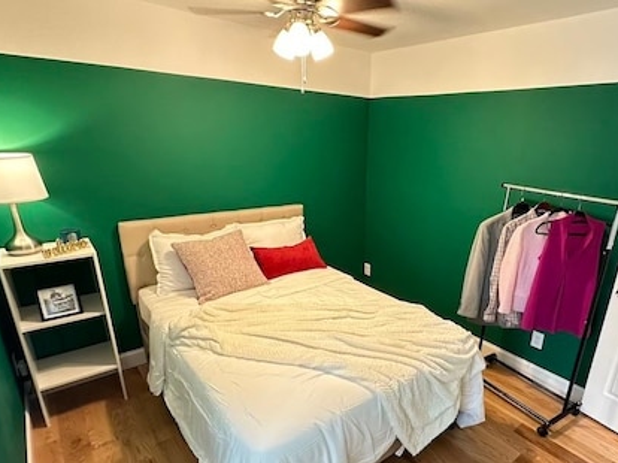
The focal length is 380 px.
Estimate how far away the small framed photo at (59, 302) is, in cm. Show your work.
Endpoints: (39, 307), (78, 297)
Physical size ≈ 22.9 cm
Size in the image = √((78 - 39)² + (307 - 297)²) = 40 px
Depth = focal length × physical size / size in the image = 380 × 22.9 / 40 = 217.6 cm
